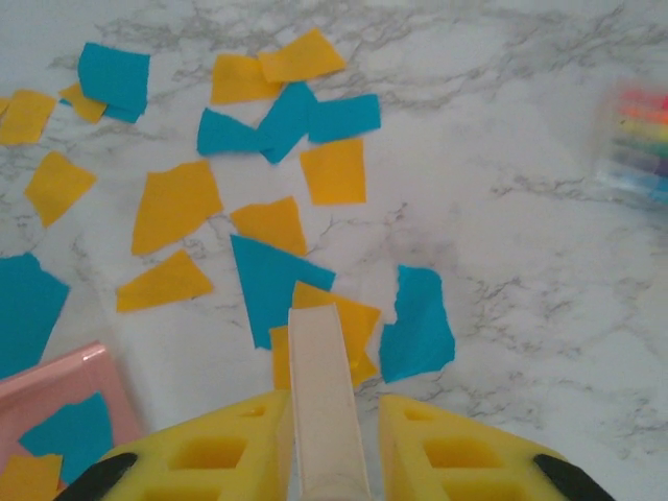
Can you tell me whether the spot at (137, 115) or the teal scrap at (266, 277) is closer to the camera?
the teal scrap at (266, 277)
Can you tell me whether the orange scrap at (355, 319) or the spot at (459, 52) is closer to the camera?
the orange scrap at (355, 319)
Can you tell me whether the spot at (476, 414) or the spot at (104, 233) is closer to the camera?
the spot at (476, 414)
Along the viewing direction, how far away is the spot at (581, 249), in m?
around 0.280 m
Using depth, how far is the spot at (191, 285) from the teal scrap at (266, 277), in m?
around 0.054 m
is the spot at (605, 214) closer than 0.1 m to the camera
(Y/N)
N
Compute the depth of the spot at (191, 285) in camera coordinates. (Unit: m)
around 0.288 m
